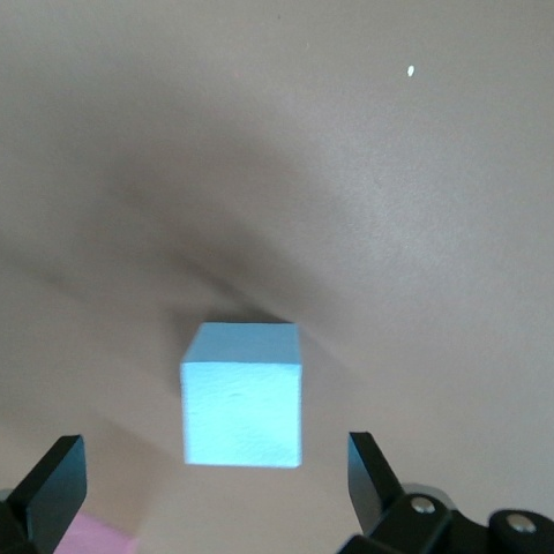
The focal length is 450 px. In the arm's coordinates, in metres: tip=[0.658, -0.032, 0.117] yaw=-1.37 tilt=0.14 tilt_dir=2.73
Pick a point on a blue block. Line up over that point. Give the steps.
Blue block: at (241, 368)
Spot straight below the gripper: (233, 369)
Gap right in the picture ≈ 0.004 m
Gap up in the picture ≈ 0.001 m
Picture right, in the arm's axes = (cos(yaw), sin(yaw)) = (cos(-1.37), sin(-1.37)) = (0.199, -0.980)
Picture up, in the arm's axes = (-sin(yaw), cos(yaw)) = (0.980, 0.199)
Move = gap right × picture right + gap up × picture up = 0.004 × (0.199, -0.980) + 0.001 × (0.980, 0.199) = (0.002, -0.004) m
Goal = tip + move = (0.658, -0.032) + (0.002, -0.004) = (0.660, -0.036) m
Distance to move = √(0.002² + (-0.004)²) = 0.004 m
Lined up to begin with (within 0.02 m)? 0.004 < 0.02, so yes
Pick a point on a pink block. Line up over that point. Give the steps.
Pink block: at (88, 536)
Spot straight below the gripper: (233, 369)
Gap right in the picture ≈ -0.109 m
Gap up in the picture ≈ -0.149 m
Picture right, in the arm's axes = (cos(yaw), sin(yaw)) = (cos(-1.37), sin(-1.37)) = (0.199, -0.980)
Picture up, in the arm's axes = (-sin(yaw), cos(yaw)) = (0.980, 0.199)
Move = gap right × picture right + gap up × picture up = -0.109 × (0.199, -0.980) + (-0.149) × (0.980, 0.199) = (-0.168, 0.077) m
Goal = tip + move = (0.658, -0.032) + (-0.168, 0.077) = (0.490, 0.045) m
Distance to move = √((-0.168)² + 0.077²) = 0.185 m
Lined up to begin with (within 0.02 m)? 0.185 ≥ 0.02, so no
